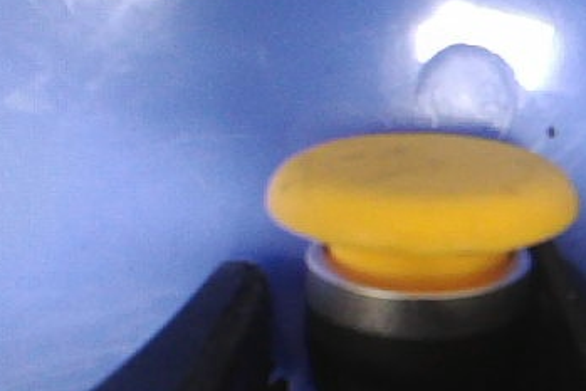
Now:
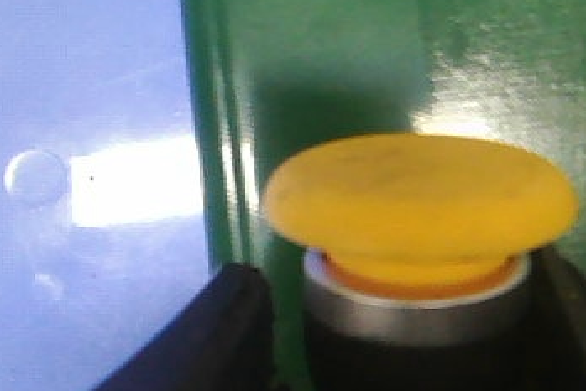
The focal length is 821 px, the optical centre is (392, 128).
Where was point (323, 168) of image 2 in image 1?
moved
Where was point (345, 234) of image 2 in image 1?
moved
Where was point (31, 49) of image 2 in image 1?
out of view
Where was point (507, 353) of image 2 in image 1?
on the gripper
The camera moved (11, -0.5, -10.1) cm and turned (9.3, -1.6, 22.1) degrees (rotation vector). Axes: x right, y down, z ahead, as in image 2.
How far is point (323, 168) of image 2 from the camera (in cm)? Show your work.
Same point in image 1: it moved, so can't triangulate
Depth by eye ~ 11.2 cm
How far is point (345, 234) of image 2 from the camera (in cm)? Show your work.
Same point in image 1: it moved, so can't triangulate
Depth by eye ~ 10.1 cm
